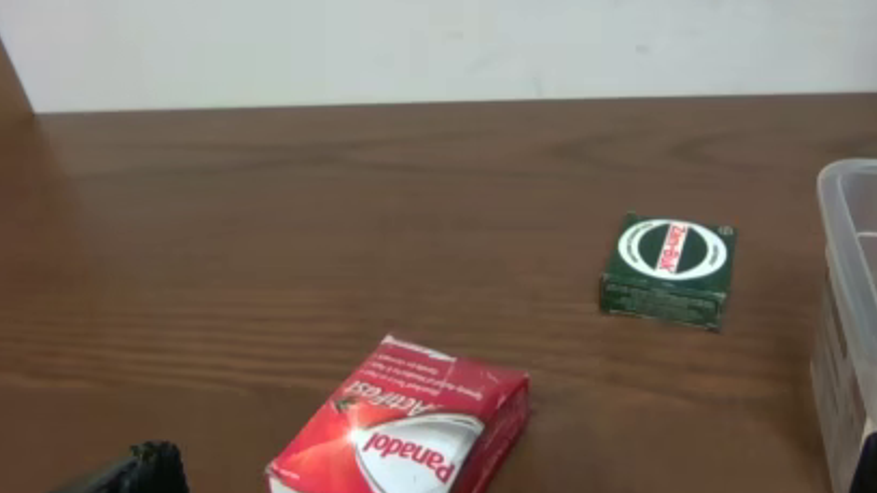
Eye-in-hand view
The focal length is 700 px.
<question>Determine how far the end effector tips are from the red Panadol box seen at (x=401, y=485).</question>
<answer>The red Panadol box seen at (x=401, y=485) is 16.7 centimetres away.</answer>
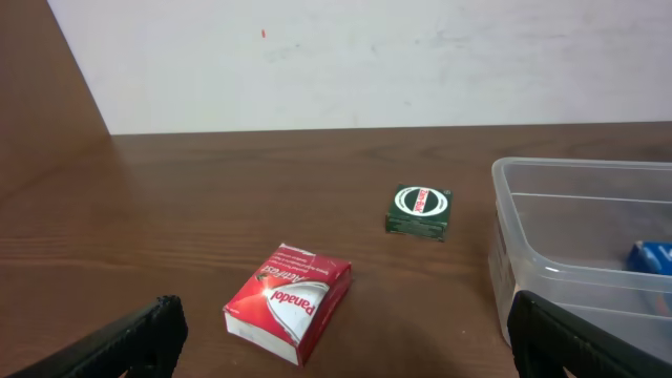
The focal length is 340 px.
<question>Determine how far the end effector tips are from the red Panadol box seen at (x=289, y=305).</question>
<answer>The red Panadol box seen at (x=289, y=305) is 17.2 centimetres away.</answer>
